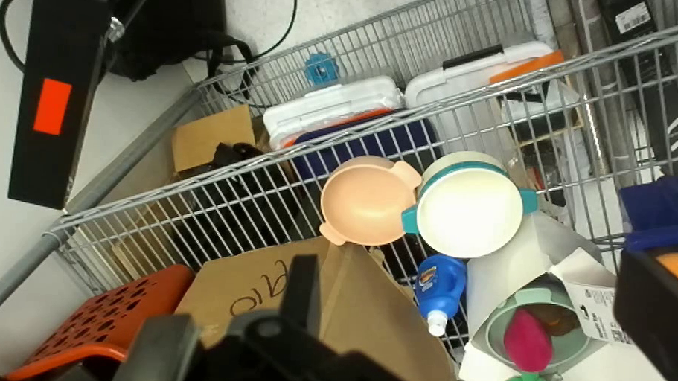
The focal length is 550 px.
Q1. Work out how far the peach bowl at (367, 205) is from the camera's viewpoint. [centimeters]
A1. 72.8 centimeters.

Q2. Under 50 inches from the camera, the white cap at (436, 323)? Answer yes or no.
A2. Yes.

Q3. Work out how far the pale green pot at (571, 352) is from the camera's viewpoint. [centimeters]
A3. 62.8 centimeters.

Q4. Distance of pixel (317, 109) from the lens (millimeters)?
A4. 1140 millimeters.

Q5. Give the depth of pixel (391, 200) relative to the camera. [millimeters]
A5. 714 millimeters.

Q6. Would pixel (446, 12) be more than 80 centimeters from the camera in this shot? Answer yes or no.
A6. Yes.

